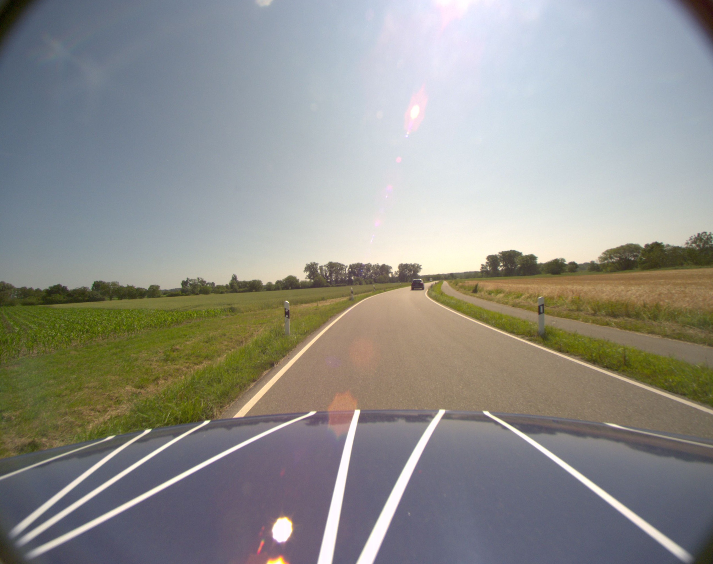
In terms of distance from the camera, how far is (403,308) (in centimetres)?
1508

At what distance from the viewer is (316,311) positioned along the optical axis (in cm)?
1678

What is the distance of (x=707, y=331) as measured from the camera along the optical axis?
6770 millimetres

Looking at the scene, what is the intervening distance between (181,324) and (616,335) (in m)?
21.2

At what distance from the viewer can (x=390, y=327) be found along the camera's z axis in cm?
896

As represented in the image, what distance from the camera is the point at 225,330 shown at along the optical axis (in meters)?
12.5

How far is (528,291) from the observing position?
1994 cm

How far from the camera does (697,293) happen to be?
1189 cm

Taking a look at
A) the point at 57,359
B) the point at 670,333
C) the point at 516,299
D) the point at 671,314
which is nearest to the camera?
the point at 670,333

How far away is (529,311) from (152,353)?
17.1m

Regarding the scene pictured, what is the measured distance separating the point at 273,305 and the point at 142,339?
1252 centimetres

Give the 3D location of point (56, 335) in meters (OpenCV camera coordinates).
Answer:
(-15.55, 2.60, 12.93)

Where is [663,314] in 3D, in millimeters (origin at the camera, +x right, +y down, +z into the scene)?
(10033, 958, 8215)

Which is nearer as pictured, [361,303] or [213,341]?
[213,341]

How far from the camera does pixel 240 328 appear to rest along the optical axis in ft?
43.3

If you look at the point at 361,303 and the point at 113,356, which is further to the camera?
the point at 361,303

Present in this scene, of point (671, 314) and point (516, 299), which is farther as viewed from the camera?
point (516, 299)

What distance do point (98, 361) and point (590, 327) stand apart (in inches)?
671

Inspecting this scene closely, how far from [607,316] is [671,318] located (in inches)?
65.7

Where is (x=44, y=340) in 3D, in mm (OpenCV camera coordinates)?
(-14824, 2632, 11828)

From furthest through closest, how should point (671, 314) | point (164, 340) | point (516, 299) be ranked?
point (516, 299)
point (164, 340)
point (671, 314)

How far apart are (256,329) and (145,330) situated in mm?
8287

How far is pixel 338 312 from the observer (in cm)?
1345
